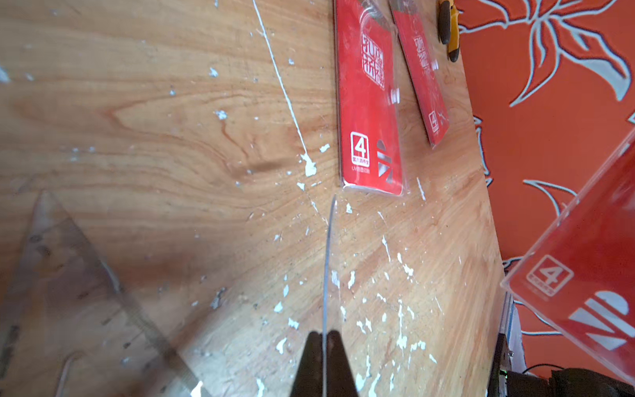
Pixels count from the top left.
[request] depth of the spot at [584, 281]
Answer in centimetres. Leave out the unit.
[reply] 16.2
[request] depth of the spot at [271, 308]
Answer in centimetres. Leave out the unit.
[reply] 12.8
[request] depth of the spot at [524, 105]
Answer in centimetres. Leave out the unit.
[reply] 55.8
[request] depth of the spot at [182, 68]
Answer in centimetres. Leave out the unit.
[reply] 11.0
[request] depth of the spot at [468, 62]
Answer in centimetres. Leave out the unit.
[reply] 60.5
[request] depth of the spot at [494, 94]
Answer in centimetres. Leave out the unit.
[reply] 58.7
